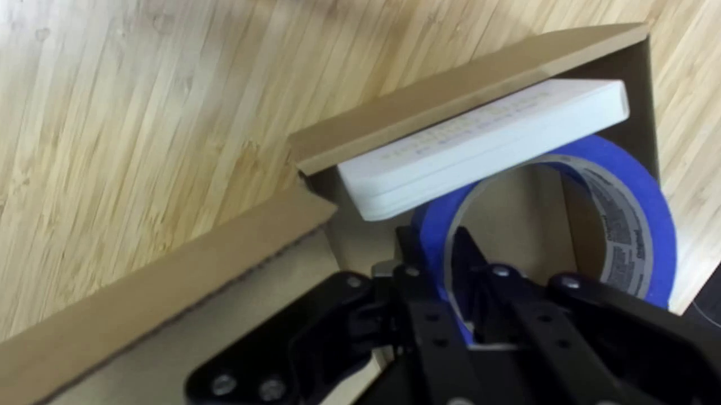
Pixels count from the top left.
The true length of the small white box, not its pixel size, is 9.5 cm.
